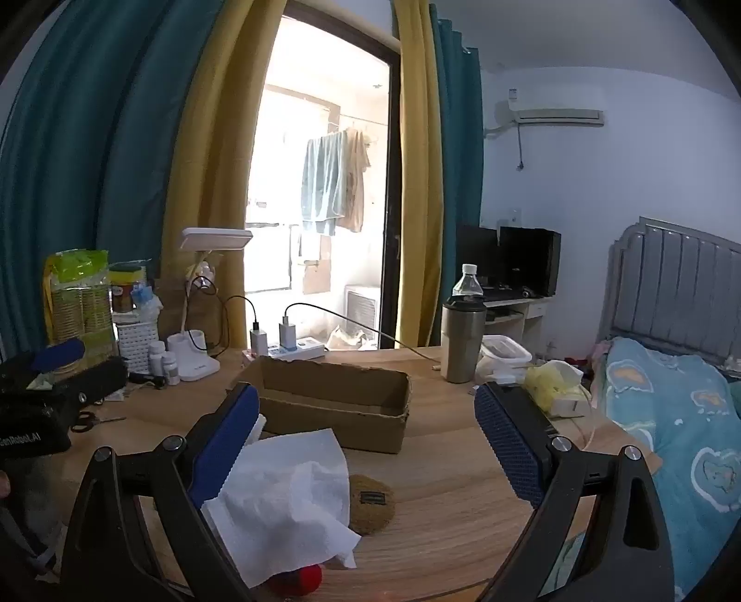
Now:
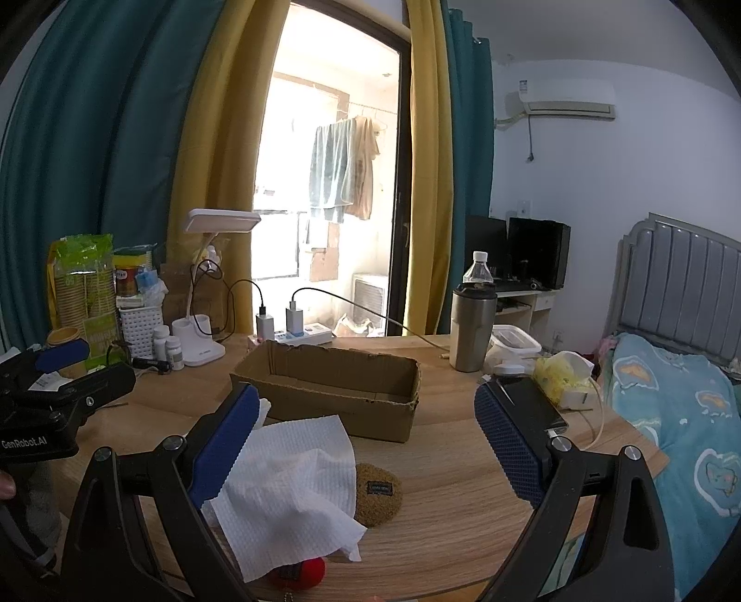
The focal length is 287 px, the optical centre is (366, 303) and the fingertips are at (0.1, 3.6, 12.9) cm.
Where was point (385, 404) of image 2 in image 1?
[377, 417]
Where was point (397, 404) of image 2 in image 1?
[388, 417]
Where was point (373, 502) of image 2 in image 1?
[366, 511]
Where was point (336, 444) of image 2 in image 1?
[330, 456]
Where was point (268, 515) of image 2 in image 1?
[266, 524]
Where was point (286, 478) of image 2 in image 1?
[282, 489]
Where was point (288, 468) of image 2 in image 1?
[284, 480]
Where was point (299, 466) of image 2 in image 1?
[295, 478]
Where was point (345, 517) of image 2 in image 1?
[339, 526]
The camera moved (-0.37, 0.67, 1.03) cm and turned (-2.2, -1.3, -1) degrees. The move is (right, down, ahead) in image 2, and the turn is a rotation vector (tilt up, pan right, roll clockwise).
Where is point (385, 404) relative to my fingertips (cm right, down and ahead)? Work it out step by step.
Match in image 1: (377, 417)
Lens distortion: small
Without the rotation = (377, 417) rotated by (2.2, 1.3, 1) degrees = (381, 405)
Disparity in x = 381 - 385 = -4 px, too small to triangulate
Depth by eye ~ 32.0 cm
Right of the camera ~ 2.3 cm
Down from the camera ~ 11.9 cm
Offset = (right, down, depth) - fingertips = (2.3, 11.9, 32.0) - (0.1, 3.6, 12.9) = (2.2, 8.3, 19.1) cm
Between the fingers? no
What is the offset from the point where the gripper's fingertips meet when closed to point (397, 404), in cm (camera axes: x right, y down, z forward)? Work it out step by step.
Match in image 1: (388, 417)
Lens distortion: small
Without the rotation = (388, 417) rotated by (2.2, 1.3, 1) degrees = (392, 405)
Disparity in x = 392 - 397 = -5 px, too small to triangulate
Depth by eye ~ 31.8 cm
Right of the camera ~ 3.6 cm
Down from the camera ~ 11.8 cm
Offset = (right, down, depth) - fingertips = (3.6, 11.8, 31.8) - (0.1, 3.6, 12.9) = (3.5, 8.2, 18.9) cm
Between the fingers? no
